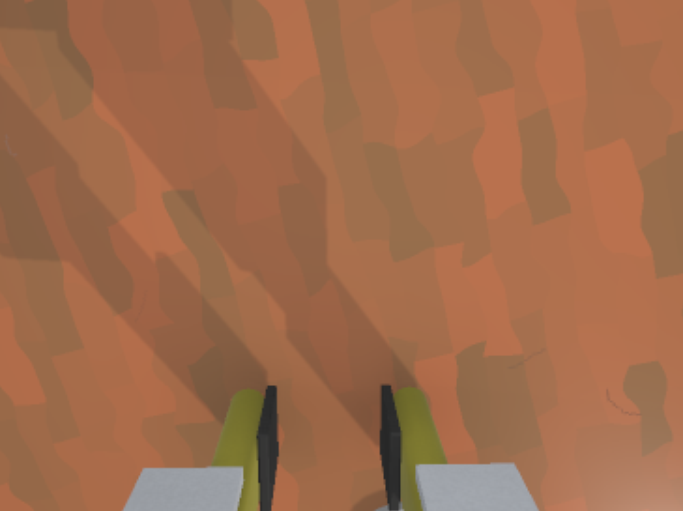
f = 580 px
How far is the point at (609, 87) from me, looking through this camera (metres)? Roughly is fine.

Approx. 0.13 metres

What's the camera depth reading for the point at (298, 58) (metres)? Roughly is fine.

Approx. 0.13 metres

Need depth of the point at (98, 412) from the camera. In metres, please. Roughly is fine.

Approx. 0.15 metres

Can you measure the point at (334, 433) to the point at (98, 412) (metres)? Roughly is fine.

Approx. 0.06 metres

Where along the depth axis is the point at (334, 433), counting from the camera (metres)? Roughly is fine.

Approx. 0.15 metres

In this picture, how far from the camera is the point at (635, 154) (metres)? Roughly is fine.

Approx. 0.13 metres

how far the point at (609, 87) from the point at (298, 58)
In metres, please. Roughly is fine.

Approx. 0.07 metres

